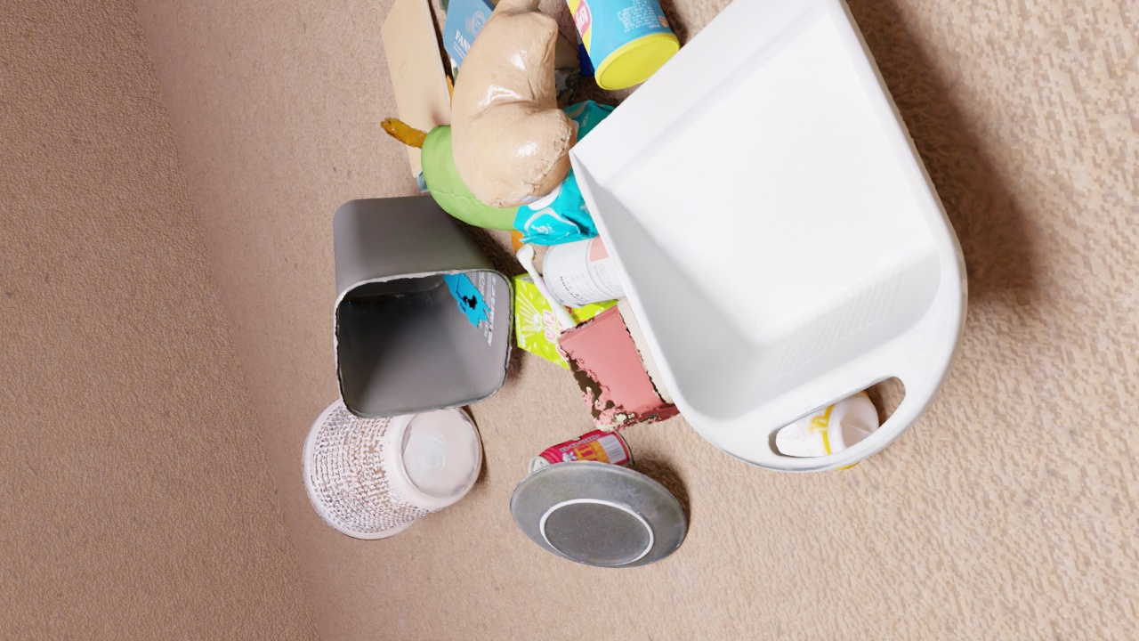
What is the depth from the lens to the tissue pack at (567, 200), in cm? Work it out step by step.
Opposite edges: (571, 104), (552, 245)
Physical size parallel to the image plane ~ 12.8 cm
Size in pixels = sqrt((571 - 552)**2 + (245 - 104)**2) = 142 px
Focal length ~ 820 px
Depth = focal length * physical size / size in pixels = 820 * 12.8 / 142 = 73.9 cm
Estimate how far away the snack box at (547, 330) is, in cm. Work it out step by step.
Opposite edges: (514, 276), (614, 306)
Physical size parallel to the image plane ~ 11.1 cm
Size in pixels = sqrt((614 - 514)**2 + (306 - 276)**2) = 104 px
Depth = focal length * physical size / size in pixels = 820 * 11.1 / 104 = 87.5 cm
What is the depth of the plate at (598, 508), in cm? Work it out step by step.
Opposite edges: (509, 501), (687, 527)
Physical size parallel to the image plane ~ 17.8 cm
Size in pixels = sqrt((687 - 509)**2 + (527 - 501)**2) = 180 px
Depth = focal length * physical size / size in pixels = 820 * 17.8 / 180 = 81.1 cm
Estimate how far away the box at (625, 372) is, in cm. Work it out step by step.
Opposite edges: (606, 310), (658, 422)
Physical size parallel to the image plane ~ 9.9 cm
Size in pixels = sqrt((658 - 606)**2 + (422 - 310)**2) = 123 px
Depth = focal length * physical size / size in pixels = 820 * 9.9 / 123 = 66.0 cm
